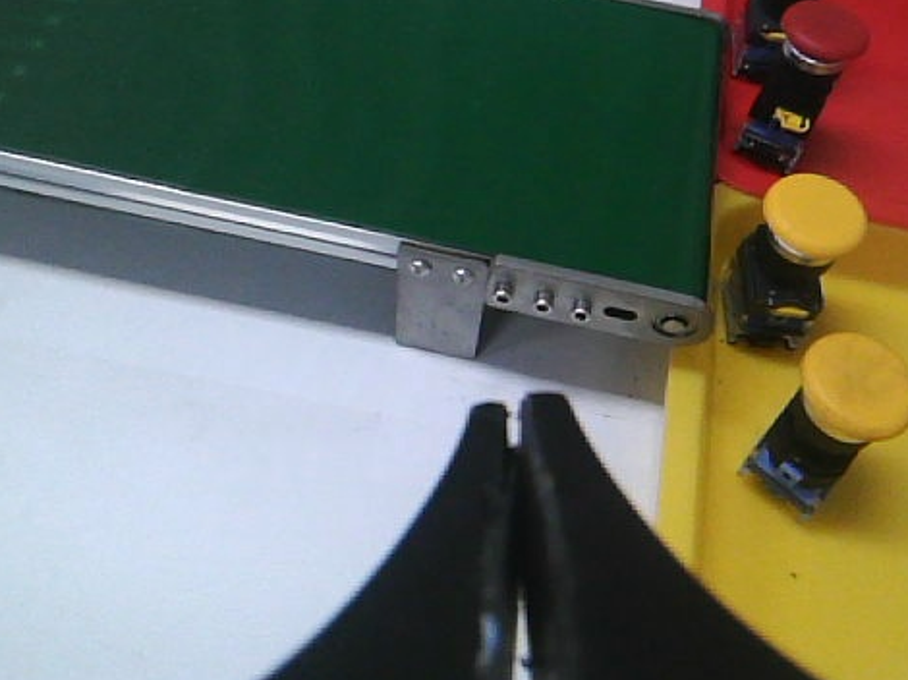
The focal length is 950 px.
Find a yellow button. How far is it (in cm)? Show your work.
Location: (858, 389)
Edges: (858, 335), (858, 441)
Size in the image = 441 - 335 = 106 px
Actual size: about 3.5 cm
Distance = focal length * actual size / size in the image = 950 * 3.5 / 106 = 31.4 cm
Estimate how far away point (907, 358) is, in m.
0.400
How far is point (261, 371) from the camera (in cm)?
37.0
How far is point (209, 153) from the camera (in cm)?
34.4
